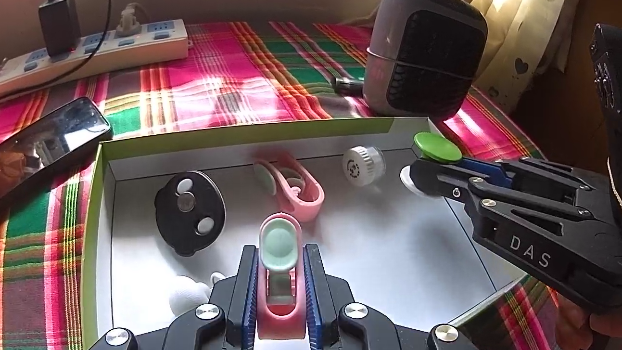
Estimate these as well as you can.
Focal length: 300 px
Query: If someone named the wrong side of the dark phone for the pink clip from the camera's view, which side would a correction say: right or left?
Result: right
Query: If you average the pixel positions of the dark phone and the black disc, is the result to the left or right of the black disc?
Result: left
Query: To bring the camera into contact with one of the white power strip or the dark phone, which needs more travel?
Result: the white power strip
Query: Seen through the front of a slide of this image, which side holds the white power strip, left or right?
Result: left
Query: From the camera's angle, does the small white ribbed cap at <363, 164> head right if it's pushed at the white power strip?
Result: no
Query: If the wrist rolled 180 degrees so the camera is upside down, would the grey fan show up to the left or right of the black disc?
Result: left
